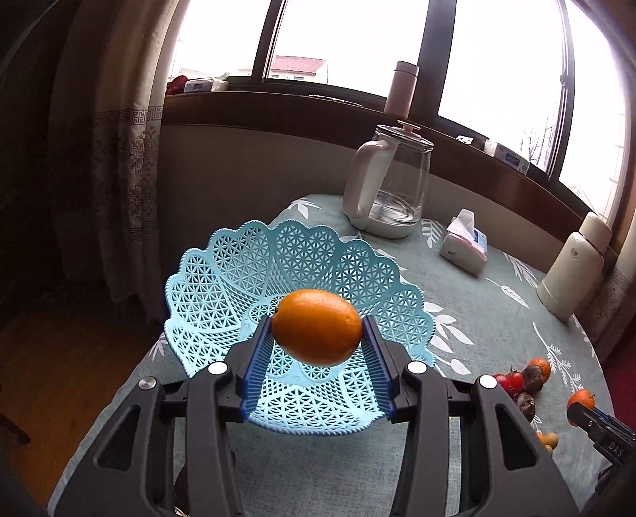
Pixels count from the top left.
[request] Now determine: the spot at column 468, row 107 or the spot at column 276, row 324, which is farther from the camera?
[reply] spot at column 468, row 107
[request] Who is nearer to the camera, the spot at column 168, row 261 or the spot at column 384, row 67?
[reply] spot at column 384, row 67
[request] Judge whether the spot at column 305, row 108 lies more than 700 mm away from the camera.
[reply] no
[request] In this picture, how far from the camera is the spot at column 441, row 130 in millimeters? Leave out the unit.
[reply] 609
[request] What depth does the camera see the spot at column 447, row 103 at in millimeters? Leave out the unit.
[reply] 575
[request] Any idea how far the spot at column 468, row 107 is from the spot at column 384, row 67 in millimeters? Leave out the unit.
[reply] 300
